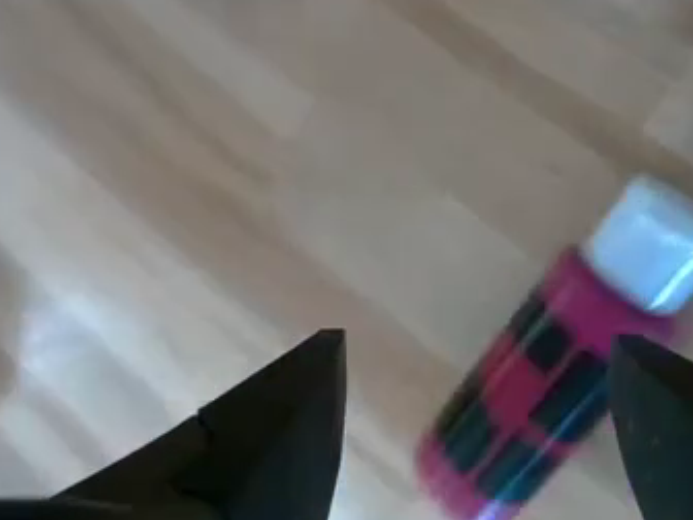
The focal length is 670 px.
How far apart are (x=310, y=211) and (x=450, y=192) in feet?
0.161

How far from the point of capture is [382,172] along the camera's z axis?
0.198 meters

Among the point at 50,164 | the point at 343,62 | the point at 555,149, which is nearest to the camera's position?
the point at 555,149

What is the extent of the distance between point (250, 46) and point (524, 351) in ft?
0.418

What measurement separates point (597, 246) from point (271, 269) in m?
0.115

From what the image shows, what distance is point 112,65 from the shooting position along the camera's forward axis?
24.7 cm

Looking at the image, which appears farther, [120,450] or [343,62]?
[120,450]

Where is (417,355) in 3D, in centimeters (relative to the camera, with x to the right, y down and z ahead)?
(2.2, 2.9, 20.5)

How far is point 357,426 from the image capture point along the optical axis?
0.223 meters

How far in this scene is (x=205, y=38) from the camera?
222mm

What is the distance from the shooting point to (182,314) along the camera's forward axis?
25.5cm

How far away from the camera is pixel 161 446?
0.230 feet

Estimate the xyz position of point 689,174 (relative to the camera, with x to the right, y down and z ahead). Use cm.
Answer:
(8.3, -2.1, 15.2)

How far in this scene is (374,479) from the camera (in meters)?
0.224

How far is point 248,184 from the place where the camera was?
0.740ft

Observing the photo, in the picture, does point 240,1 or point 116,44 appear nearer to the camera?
point 240,1

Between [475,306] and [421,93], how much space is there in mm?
62

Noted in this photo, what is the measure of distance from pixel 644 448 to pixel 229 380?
18.1cm

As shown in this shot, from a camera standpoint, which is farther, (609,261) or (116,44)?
(116,44)

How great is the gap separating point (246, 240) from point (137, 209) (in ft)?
0.166

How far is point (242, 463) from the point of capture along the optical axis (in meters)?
0.065

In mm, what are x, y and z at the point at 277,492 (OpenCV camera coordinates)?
(-7, 23, 67)

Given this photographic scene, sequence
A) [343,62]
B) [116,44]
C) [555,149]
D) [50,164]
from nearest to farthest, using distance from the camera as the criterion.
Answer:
[555,149] < [343,62] < [116,44] < [50,164]
